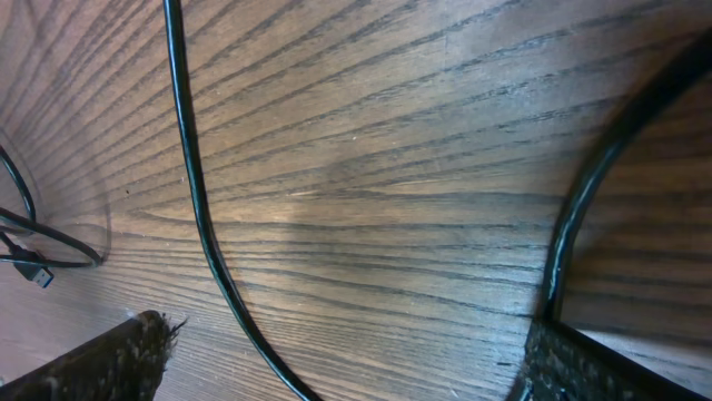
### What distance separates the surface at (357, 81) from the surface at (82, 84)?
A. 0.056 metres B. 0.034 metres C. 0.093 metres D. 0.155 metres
D.

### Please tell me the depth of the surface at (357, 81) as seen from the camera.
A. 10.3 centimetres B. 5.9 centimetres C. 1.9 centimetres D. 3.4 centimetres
A.

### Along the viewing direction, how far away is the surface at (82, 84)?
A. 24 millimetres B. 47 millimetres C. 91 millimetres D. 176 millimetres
D.

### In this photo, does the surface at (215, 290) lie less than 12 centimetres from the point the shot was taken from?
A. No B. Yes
A.

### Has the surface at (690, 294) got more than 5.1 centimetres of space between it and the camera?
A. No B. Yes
B.

